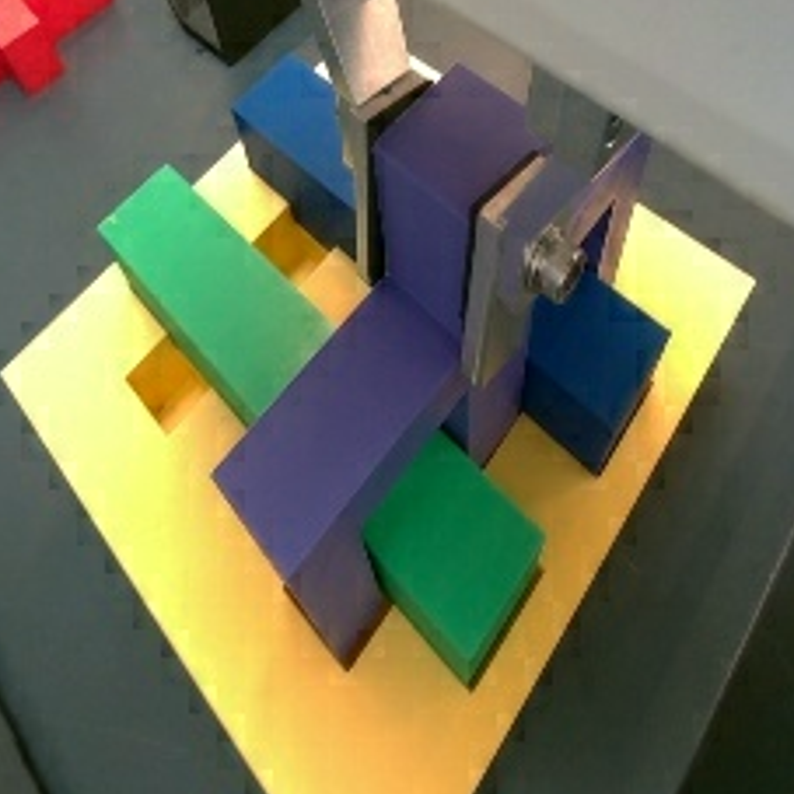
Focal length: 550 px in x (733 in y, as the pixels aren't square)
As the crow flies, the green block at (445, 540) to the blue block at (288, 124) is 0.160 m.
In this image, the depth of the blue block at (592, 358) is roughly 0.184 m.
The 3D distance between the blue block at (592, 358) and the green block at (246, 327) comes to 0.123 m.
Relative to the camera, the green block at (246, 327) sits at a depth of 0.202 m.
